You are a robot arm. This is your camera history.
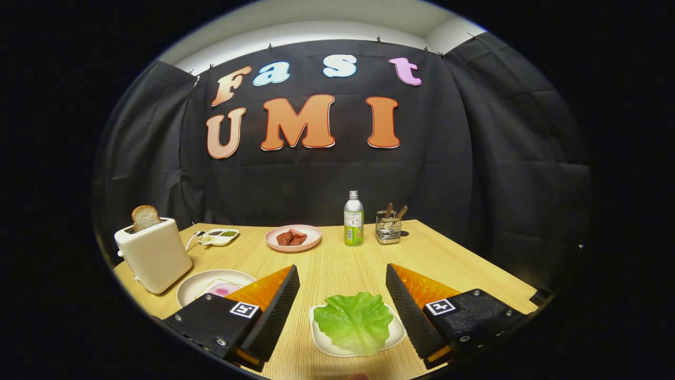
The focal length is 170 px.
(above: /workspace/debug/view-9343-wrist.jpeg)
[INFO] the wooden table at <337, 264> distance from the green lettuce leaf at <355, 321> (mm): 234
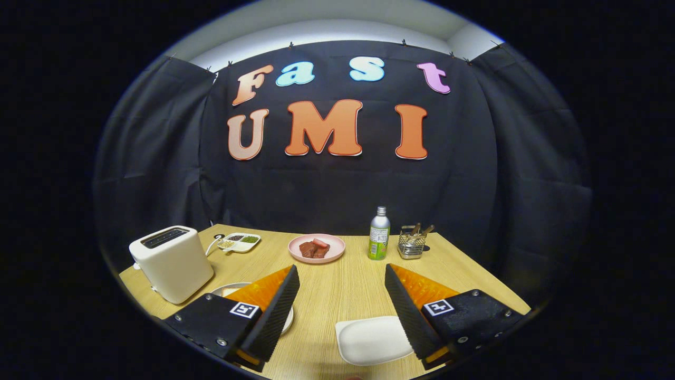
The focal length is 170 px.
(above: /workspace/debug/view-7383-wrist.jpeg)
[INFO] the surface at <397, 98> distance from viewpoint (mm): 668
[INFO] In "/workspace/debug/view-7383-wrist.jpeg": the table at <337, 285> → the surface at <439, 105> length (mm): 955
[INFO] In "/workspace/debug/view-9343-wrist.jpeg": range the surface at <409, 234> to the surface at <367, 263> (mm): 269
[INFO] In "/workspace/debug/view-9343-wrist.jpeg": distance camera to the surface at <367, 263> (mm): 430
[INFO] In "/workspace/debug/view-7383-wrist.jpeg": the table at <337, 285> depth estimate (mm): 398
